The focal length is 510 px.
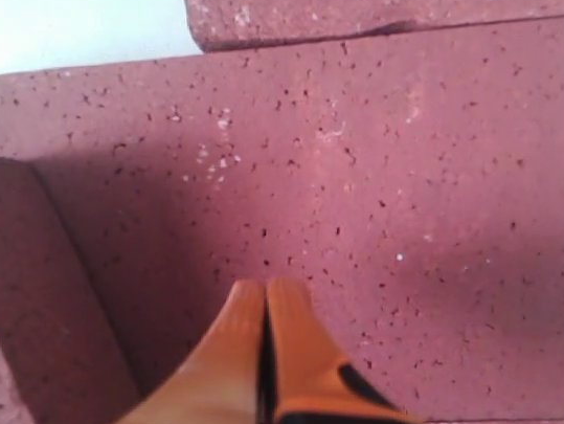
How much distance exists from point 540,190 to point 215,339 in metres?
0.113

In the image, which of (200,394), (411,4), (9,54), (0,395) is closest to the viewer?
(200,394)

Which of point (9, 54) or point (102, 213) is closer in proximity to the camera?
point (102, 213)

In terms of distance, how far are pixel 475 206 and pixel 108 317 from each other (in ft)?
0.401

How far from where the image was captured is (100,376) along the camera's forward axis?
155 millimetres

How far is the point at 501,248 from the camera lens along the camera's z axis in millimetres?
158

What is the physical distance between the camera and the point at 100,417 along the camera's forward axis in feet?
0.477

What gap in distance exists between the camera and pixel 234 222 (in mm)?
165

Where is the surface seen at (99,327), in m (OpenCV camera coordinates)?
(-0.058, 0.036, 0.166)

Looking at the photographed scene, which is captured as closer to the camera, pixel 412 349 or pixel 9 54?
pixel 412 349

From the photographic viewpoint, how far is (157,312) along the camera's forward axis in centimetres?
17.2

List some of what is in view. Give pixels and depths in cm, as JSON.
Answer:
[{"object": "flat brick", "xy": [377, 182], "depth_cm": 15.9}]

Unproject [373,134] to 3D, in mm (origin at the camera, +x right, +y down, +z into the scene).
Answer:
(28, -24, 157)

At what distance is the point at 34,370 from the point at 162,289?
4.9 cm

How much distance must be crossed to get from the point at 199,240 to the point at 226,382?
0.093 m

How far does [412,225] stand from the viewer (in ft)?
0.526

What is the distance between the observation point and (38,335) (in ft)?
0.443

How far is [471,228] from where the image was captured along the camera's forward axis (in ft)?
0.520
